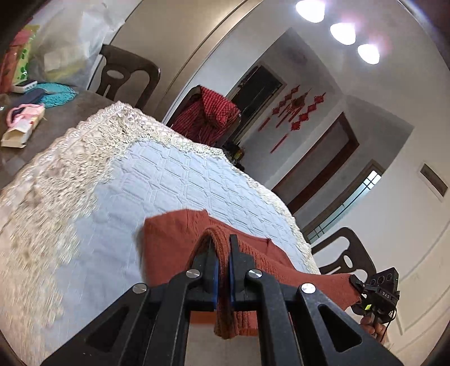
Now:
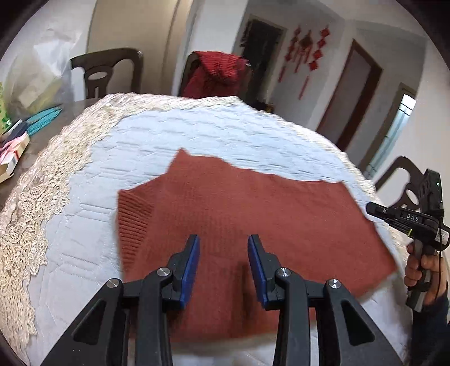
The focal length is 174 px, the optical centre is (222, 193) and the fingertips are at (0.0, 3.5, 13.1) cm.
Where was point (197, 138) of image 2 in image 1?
[189, 185]
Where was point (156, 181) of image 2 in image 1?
[166, 216]
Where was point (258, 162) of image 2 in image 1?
[227, 216]
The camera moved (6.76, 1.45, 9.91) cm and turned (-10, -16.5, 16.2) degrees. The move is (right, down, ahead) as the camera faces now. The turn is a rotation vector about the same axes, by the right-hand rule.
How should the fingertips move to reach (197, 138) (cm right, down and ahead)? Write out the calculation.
In image 1: (189, 185)
Lens distortion: small
With the camera's turn undone = (189, 185) rotated by (10, 16.5, -16.2) degrees = (234, 157)
Disparity in x = 234 − 197 = 37 px
Pixels from centre = 234 − 222 = 12 px
Depth = (focal length × move right − pixels from centre × move ahead) ÷ disparity = (174 × 6.76 − 12 × 9.91) ÷ 37 = (1176.24 − 118.92) ÷ 37 = 1057.32 ÷ 37 = 28.6 cm
Right of the camera ≈ -4.2 cm
Down from the camera ≈ -9.5 cm
From the fingertips = (right, down, depth) − fingertips = (-4.2, -9.5, 28.6) − (0.0, 3.5, 13.1) = (-4.2, -13.0, 15.5) cm
Between the fingers? no
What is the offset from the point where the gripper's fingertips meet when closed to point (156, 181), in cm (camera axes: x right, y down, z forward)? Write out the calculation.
In image 1: (166, 216)
Lens distortion: small
With the camera's turn undone = (166, 216) rotated by (10, 16.5, -16.2) degrees = (222, 192)
Disparity in x = 222 − 156 = 66 px
Pixels from centre = 222 − 222 = 0 px
Depth = (focal length × move right − pixels from centre × move ahead) ÷ disparity = (174 × 6.76 − 0 × 9.91) ÷ 66 = (1176.24 − 0) ÷ 66 = 1176.24 ÷ 66 = 17.8 cm
Right of the camera ≈ -7.2 cm
Down from the camera ≈ -1.4 cm
From the fingertips = (right, down, depth) − fingertips = (-7.2, -1.4, 17.8) − (0.0, 3.5, 13.1) = (-7.2, -4.9, 4.7) cm
Between the fingers? no
